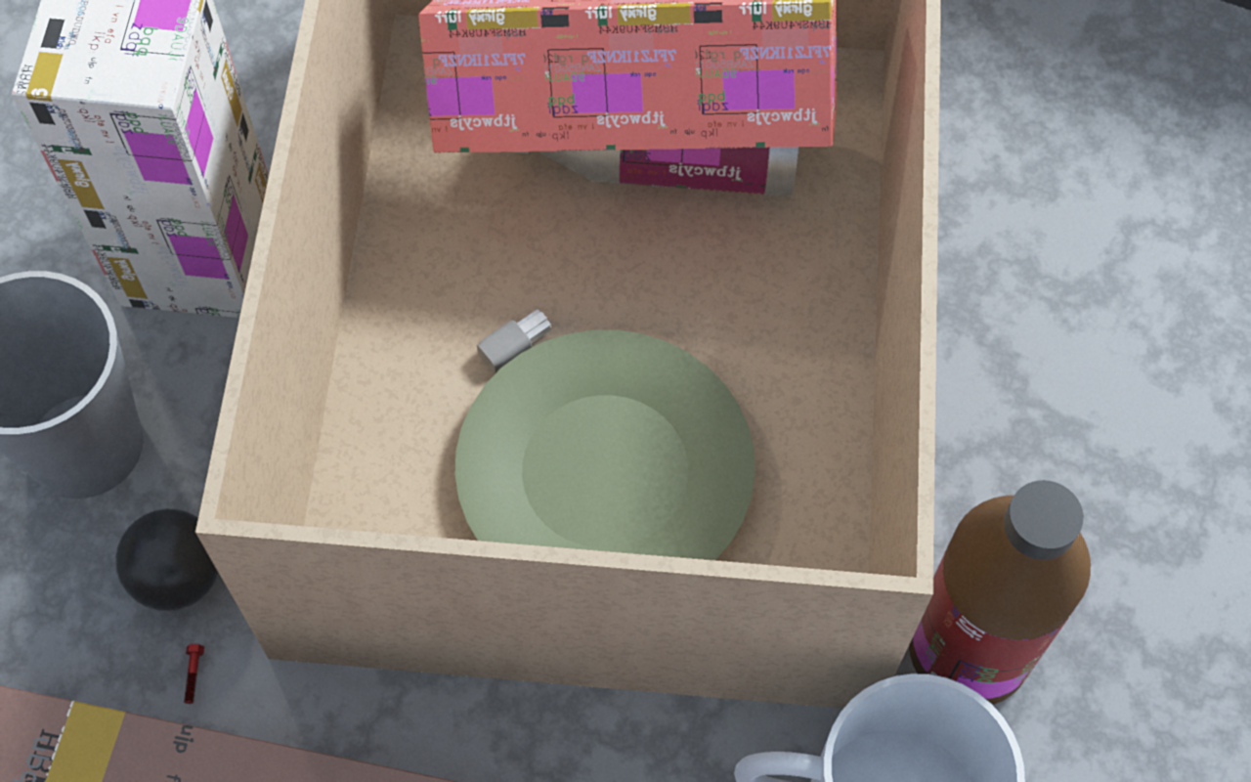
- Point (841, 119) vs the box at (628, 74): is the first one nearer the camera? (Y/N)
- N
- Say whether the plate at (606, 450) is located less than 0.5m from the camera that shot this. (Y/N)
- N
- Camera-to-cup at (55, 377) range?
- 0.924m
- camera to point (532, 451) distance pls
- 0.926m
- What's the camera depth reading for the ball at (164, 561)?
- 0.855m
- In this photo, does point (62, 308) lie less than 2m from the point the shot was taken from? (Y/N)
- Y
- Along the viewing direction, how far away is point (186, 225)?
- 0.883m
